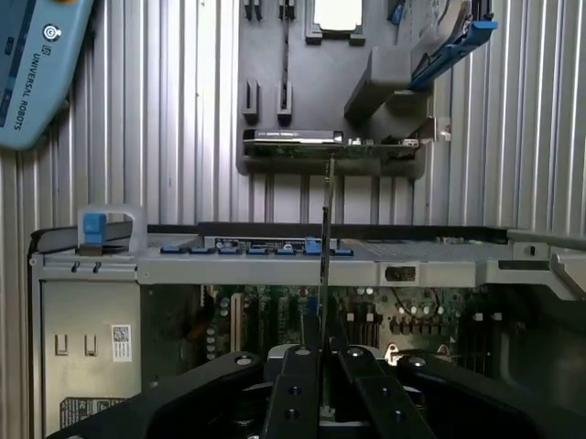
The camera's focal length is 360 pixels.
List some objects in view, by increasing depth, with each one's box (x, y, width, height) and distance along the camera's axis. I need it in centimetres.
blue plastic bracket: [409, 21, 89, 70]; 23.9 cm
blue plastic bracket: [331, 249, 22, 8]; 25.8 cm
blue plastic bracket: [160, 245, 24, 9]; 25.9 cm
blue plastic bracket: [305, 238, 16, 18]; 27.1 cm
black plastic holder: [236, 0, 195, 179]; 38.9 cm
green computer motherboard: [204, 285, 296, 84]; 39.3 cm

